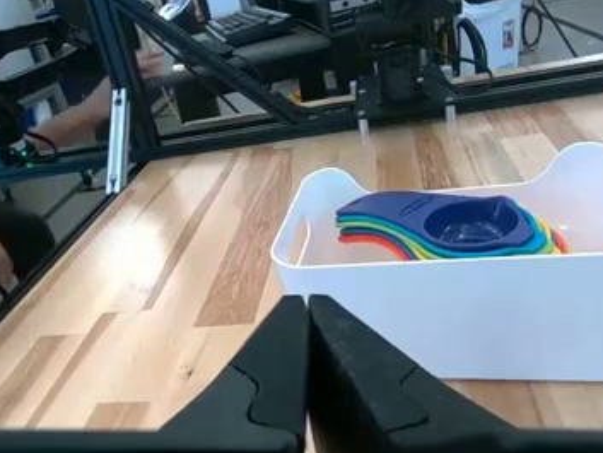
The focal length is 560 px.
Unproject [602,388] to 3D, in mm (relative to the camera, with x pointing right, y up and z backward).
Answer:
(154, -84, -293)

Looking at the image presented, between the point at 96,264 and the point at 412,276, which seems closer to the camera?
the point at 412,276

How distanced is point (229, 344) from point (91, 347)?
0.110m

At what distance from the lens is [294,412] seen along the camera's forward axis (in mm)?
62

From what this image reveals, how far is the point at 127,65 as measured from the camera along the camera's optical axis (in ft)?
2.381

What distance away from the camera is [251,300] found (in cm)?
42.0

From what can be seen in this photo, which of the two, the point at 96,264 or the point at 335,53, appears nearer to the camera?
the point at 96,264

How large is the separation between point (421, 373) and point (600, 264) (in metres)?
0.224

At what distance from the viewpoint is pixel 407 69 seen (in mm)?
709

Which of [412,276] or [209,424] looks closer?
[209,424]

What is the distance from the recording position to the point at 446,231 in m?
0.308

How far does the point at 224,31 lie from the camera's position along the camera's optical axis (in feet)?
3.994

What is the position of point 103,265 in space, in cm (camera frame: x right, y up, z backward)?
(-19.1, -3.8, -51.1)

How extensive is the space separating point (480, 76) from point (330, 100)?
218mm

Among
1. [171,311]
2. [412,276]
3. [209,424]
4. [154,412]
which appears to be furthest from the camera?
[171,311]

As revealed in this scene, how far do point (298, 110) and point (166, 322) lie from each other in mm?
420

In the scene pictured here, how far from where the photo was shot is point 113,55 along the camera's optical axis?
716mm

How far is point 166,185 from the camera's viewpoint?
0.682 m

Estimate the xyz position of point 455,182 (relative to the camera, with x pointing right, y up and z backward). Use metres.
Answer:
(0.147, 0.043, -0.544)

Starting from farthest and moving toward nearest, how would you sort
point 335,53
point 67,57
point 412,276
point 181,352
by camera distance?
point 335,53, point 67,57, point 181,352, point 412,276

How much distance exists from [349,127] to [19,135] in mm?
505

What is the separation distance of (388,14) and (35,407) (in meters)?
0.454

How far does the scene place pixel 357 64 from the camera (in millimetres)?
1059
